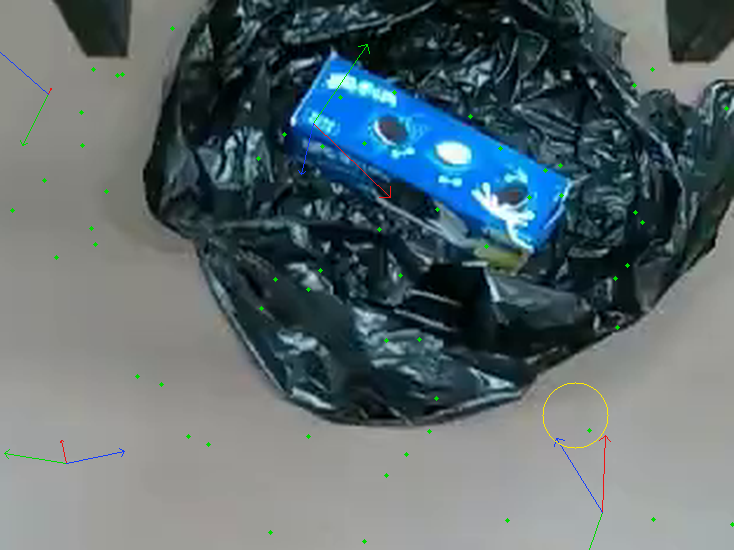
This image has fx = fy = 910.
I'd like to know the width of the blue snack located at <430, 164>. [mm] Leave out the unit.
65
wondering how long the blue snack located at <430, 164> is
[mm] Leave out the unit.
176
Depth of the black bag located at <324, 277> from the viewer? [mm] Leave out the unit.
523
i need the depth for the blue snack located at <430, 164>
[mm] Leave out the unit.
571
